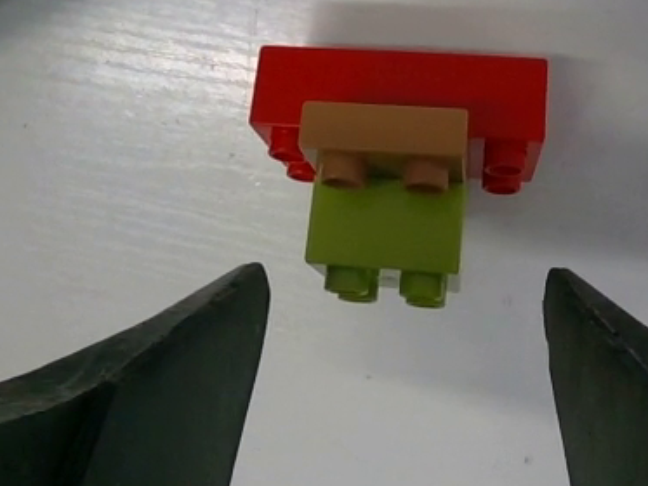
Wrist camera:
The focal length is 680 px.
**Cropping steadily from the left border, which object starts losing pixels first: the yellow-green lego at x=381, y=229 or the red lego at x=501, y=91?
Options: the yellow-green lego | the red lego**
the yellow-green lego

**If one person said the red lego at x=501, y=91 is left of the yellow-green lego at x=381, y=229 and another said the yellow-green lego at x=381, y=229 is left of the red lego at x=501, y=91, which claim would be wrong, the second claim or the first claim?
Options: the second claim | the first claim**
the first claim

